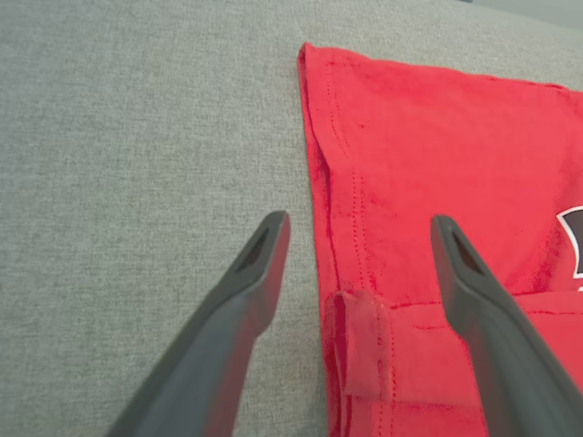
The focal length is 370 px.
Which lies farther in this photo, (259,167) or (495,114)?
(495,114)

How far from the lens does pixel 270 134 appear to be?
191mm

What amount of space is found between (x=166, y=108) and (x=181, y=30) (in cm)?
5.4

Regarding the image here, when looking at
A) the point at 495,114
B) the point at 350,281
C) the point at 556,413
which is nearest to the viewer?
the point at 556,413

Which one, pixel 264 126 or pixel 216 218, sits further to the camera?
pixel 264 126

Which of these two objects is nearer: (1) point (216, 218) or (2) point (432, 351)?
(2) point (432, 351)

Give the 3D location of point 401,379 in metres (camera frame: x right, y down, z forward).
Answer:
(0.043, 0.063, 0.139)

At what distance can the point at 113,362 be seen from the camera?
148 millimetres

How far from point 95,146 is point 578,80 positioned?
1.083 ft

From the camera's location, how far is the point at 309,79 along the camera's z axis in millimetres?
201

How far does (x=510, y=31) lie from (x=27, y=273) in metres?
0.342

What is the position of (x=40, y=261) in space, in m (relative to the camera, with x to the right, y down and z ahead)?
(-0.098, 0.017, 0.157)

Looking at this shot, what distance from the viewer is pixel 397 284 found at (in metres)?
0.168

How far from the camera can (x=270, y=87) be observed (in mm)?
202

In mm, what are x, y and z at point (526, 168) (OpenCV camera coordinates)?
(145, -31, 206)

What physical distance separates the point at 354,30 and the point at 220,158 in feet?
0.425

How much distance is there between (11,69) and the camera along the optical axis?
18.4 centimetres

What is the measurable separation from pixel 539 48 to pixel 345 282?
25.8cm

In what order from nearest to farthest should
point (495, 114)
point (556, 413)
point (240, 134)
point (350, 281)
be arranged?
point (556, 413)
point (350, 281)
point (240, 134)
point (495, 114)

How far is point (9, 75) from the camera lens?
18.3 cm

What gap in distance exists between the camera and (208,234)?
169 mm

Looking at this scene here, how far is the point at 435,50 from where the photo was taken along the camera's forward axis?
23.5cm
